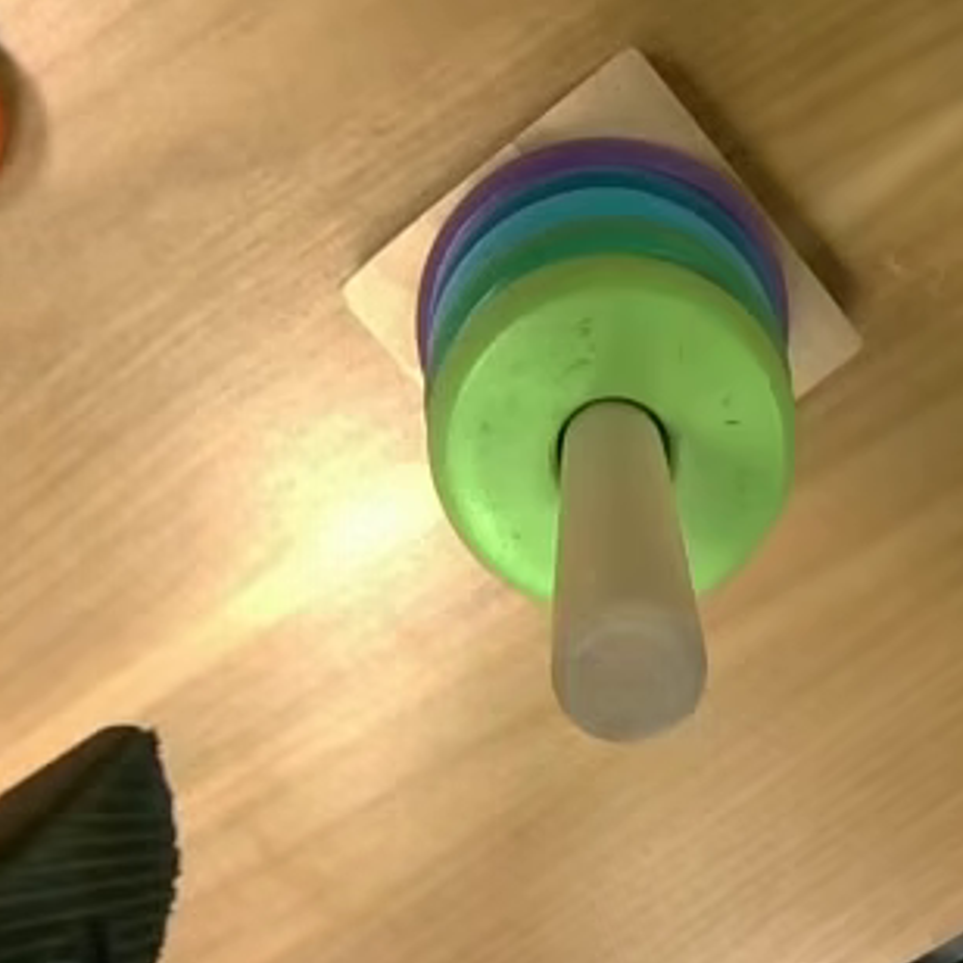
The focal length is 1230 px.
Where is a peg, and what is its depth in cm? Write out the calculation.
Location: (627, 587)
Opposite edges: (556, 571), (687, 571)
Apparent span = 687 - 556 = 131 px
Actual span ≈ 1.3 cm
Depth = focal length * actual span / apparent span = 1230 * 1.3 / 131 = 12.2 cm
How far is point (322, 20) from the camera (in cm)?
27.4
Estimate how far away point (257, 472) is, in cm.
29.5
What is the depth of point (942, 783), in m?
0.314
